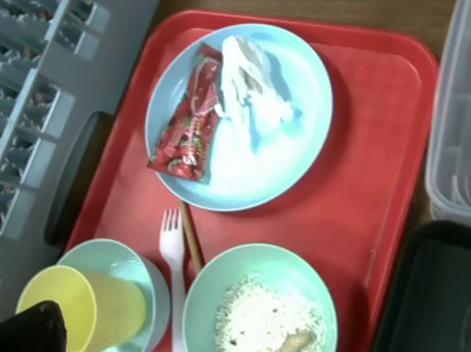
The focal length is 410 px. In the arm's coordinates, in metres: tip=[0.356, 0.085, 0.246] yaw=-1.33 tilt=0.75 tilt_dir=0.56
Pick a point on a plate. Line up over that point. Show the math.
Plate: at (250, 173)
Spot straight below the gripper: (353, 299)
Offset right in the picture ≈ -0.088 m
Offset up in the picture ≈ 0.109 m
Picture right, in the arm's axes = (cos(yaw), sin(yaw)) = (cos(-1.33), sin(-1.33)) = (0.238, -0.971)
Picture up, in the arm's axes = (-sin(yaw), cos(yaw)) = (0.971, 0.238)
Move = offset right * picture right + offset up * picture up = -0.088 * (0.238, -0.971) + 0.109 * (0.971, 0.238) = (0.085, 0.111) m
Target = tip + move = (0.356, 0.085) + (0.085, 0.111) = (0.441, 0.196) m
Length of the move = sqrt(0.085^2 + 0.111^2) = 0.140 m
Lined up to begin with (within 0.02 m)? 0.140 >= 0.02, so no
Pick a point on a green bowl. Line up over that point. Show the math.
Green bowl: at (284, 272)
Spot straight below the gripper: (353, 299)
Offset right in the picture ≈ -0.053 m
Offset up in the picture ≈ 0.020 m
Picture right, in the arm's axes = (cos(yaw), sin(yaw)) = (cos(-1.33), sin(-1.33)) = (0.238, -0.971)
Picture up, in the arm's axes = (-sin(yaw), cos(yaw)) = (0.971, 0.238)
Move = offset right * picture right + offset up * picture up = -0.053 * (0.238, -0.971) + 0.020 * (0.971, 0.238) = (0.007, 0.056) m
Target = tip + move = (0.356, 0.085) + (0.007, 0.056) = (0.363, 0.141) m
Length of the move = sqrt(0.007^2 + 0.056^2) = 0.056 m
Lined up to begin with (within 0.02 m)? 0.056 >= 0.02, so no
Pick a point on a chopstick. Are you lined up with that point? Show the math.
Chopstick: at (182, 205)
Spot straight below the gripper: (353, 299)
Offset right in the picture ≈ -0.154 m
Offset up in the picture ≈ 0.083 m
Picture right, in the arm's axes = (cos(yaw), sin(yaw)) = (cos(-1.33), sin(-1.33)) = (0.238, -0.971)
Picture up, in the arm's axes = (-sin(yaw), cos(yaw)) = (0.971, 0.238)
Move = offset right * picture right + offset up * picture up = -0.154 * (0.238, -0.971) + 0.083 * (0.971, 0.238) = (0.044, 0.169) m
Target = tip + move = (0.356, 0.085) + (0.044, 0.169) = (0.400, 0.254) m
Length of the move = sqrt(0.044^2 + 0.169^2) = 0.175 m
Lined up (within 0.02 m)? 0.175 >= 0.02, so no
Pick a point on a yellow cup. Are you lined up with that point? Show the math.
Yellow cup: at (101, 300)
Spot straight below the gripper: (353, 299)
Offset right in the picture ≈ -0.178 m
Offset up in the picture ≈ -0.003 m
Picture right, in the arm's axes = (cos(yaw), sin(yaw)) = (cos(-1.33), sin(-1.33)) = (0.238, -0.971)
Picture up, in the arm's axes = (-sin(yaw), cos(yaw)) = (0.971, 0.238)
Move = offset right * picture right + offset up * picture up = -0.178 * (0.238, -0.971) + (-0.003) * (0.971, 0.238) = (-0.045, 0.172) m
Target = tip + move = (0.356, 0.085) + (-0.045, 0.172) = (0.311, 0.257) m
Length of the move = sqrt((-0.045)^2 + 0.172^2) = 0.178 m
Lined up (within 0.02 m)? 0.178 >= 0.02, so no
